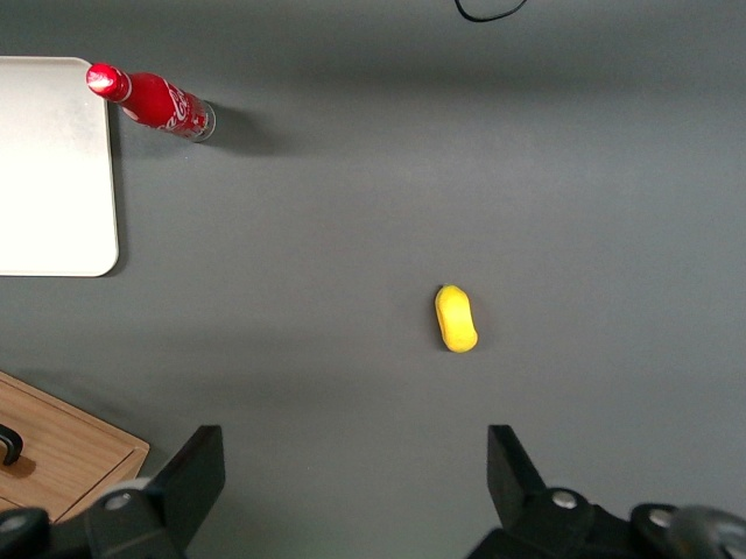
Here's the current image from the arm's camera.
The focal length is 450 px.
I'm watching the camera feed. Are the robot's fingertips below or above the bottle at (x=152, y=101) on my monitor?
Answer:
Below.
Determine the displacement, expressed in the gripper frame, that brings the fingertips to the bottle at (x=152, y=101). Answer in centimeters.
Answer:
20.6 centimeters to the left; 18.6 centimeters up; 29.1 centimeters forward.
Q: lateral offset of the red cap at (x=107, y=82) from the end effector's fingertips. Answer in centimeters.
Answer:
22.0 centimeters to the left.
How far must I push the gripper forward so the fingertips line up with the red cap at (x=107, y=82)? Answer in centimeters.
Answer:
24.5 centimeters.
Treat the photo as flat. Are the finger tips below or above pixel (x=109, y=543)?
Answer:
Above.
